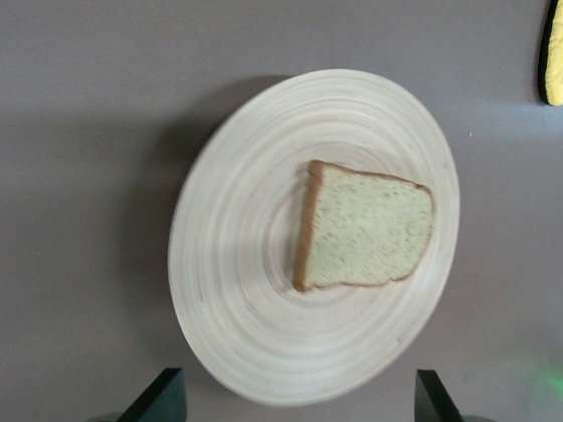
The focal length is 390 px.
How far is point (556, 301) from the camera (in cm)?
73.2
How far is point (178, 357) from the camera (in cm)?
33.7
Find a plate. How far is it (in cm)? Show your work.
Pixel: (231, 301)
Edges: (258, 402), (368, 73)
Span in pixels = sqrt((368 - 258)**2 + (402 - 73)**2) = 347 px
Physical span ~ 29.8 cm
Depth = focal length * physical span / span in pixels = 390 * 29.8 / 347 = 33.5 cm
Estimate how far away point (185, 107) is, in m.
0.288
